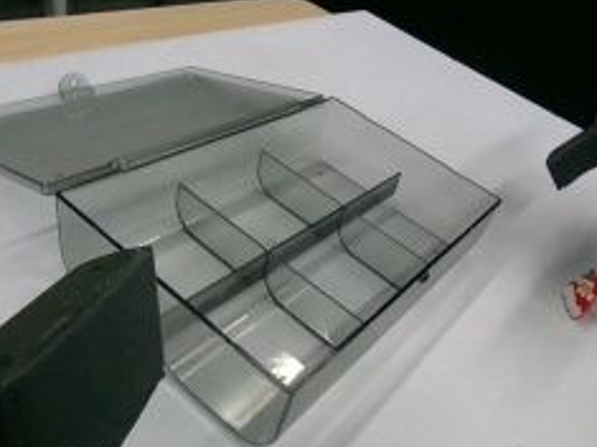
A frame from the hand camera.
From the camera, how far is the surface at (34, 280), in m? That's 0.242 m.
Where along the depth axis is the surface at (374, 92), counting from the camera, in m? 0.471 m.
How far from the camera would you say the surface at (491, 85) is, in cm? Around 55.4 cm.
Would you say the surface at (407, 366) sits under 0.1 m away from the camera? No.
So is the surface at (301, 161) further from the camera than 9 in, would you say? Yes.
